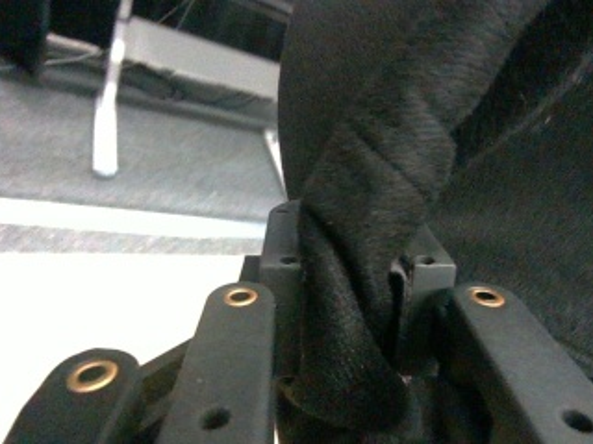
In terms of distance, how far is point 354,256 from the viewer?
0.08 m

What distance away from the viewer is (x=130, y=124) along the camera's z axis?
1.56 m

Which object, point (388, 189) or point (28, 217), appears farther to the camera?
point (28, 217)

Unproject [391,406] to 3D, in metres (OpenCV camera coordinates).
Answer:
(0.018, 0.035, 0.075)

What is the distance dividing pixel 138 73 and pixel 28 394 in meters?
1.80

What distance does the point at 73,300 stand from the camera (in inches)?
14.87

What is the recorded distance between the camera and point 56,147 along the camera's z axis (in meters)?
1.31

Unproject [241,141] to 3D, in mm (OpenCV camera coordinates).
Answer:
(-248, -367, 1839)

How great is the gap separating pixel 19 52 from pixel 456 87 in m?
1.59

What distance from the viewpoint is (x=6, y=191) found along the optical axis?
1121 millimetres

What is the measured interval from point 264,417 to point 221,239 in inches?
52.69

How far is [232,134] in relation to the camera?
6.045ft

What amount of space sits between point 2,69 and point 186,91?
71.2cm

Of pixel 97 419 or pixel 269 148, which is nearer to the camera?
pixel 97 419

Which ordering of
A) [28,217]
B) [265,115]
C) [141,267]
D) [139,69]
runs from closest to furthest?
[141,267] → [28,217] → [139,69] → [265,115]

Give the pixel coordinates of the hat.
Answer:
(428, 185)

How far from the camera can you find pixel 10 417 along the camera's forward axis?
0.976ft

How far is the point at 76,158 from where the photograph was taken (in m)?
1.32
